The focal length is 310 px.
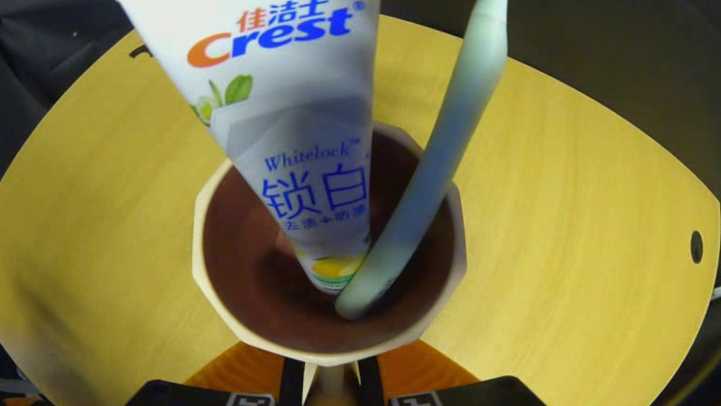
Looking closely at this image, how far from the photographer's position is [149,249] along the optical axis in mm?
229

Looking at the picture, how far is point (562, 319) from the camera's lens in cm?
21.7

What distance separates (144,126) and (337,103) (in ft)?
1.09

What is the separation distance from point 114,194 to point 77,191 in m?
0.07

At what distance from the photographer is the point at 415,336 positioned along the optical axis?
0.08 metres

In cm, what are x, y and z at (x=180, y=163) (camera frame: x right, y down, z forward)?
(-17.5, -4.1, 26.1)

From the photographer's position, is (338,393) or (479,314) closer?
(338,393)

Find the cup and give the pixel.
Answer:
(287, 304)

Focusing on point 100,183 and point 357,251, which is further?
point 100,183

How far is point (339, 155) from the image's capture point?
6.4 centimetres

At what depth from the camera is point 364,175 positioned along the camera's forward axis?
0.07 meters

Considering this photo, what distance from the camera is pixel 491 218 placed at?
25.1 cm

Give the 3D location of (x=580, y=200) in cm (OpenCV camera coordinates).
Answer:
(22.9, 0.3, 25.9)

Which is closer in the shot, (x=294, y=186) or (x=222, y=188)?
(x=294, y=186)

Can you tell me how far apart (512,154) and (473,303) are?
0.529ft

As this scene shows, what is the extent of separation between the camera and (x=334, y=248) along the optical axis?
8.9 centimetres

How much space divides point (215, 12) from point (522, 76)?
384mm

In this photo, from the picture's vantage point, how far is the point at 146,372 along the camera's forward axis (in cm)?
18.5
